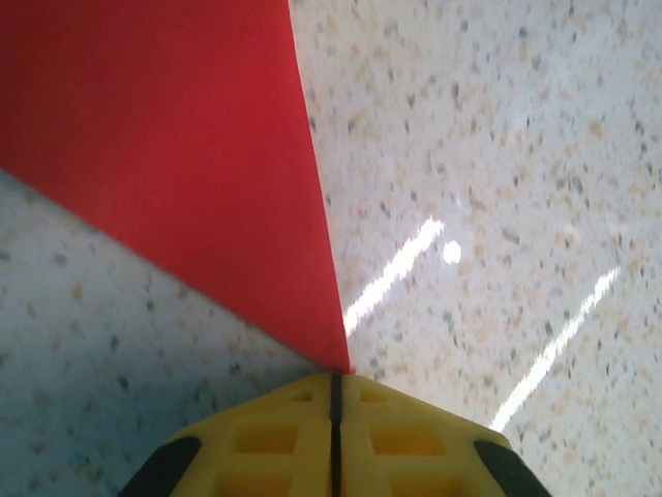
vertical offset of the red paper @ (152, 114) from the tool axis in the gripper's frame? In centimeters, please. Approximately 6.1cm up.
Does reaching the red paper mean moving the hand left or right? Easy: left.
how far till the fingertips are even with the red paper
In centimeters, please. Estimated 1.1cm.
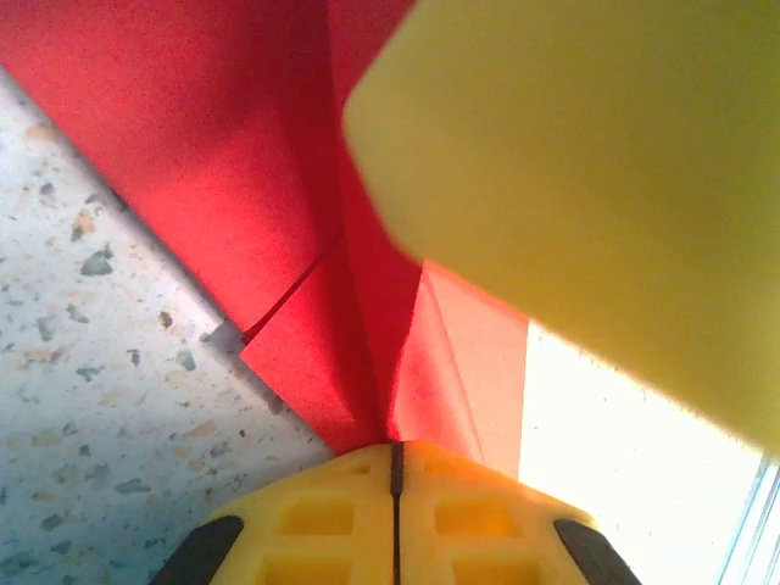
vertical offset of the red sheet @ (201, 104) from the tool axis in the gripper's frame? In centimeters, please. Approximately 6.6cm up.
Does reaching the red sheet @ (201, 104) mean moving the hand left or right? Easy: left.
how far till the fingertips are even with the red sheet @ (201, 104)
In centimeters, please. Estimated 0.7cm.
